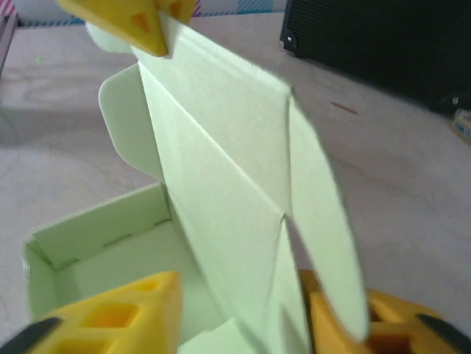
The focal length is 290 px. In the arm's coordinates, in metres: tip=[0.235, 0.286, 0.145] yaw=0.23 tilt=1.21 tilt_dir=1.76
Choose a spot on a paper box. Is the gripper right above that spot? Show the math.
Paper box: pixel (196, 117)
Where the gripper would land: (220, 352)
Error right in the picture ≈ -0.017 m
Error up in the picture ≈ 0.049 m
Picture right, in the arm's axes = (cos(yaw), sin(yaw)) = (cos(0.23), sin(0.23)) = (0.974, 0.228)
Picture up, in the arm's axes = (-sin(yaw), cos(yaw)) = (-0.228, 0.974)
Move = error right * picture right + error up * picture up = -0.017 * (0.974, 0.228) + 0.049 * (-0.228, 0.974) = (-0.028, 0.044) m
Target = tip + move = (0.235, 0.286) + (-0.028, 0.044) = (0.207, 0.330) m
Length of the move = sqrt((-0.028)^2 + 0.044^2) = 0.052 m
Lined up (within 0.02 m)? 0.052 >= 0.02, so no
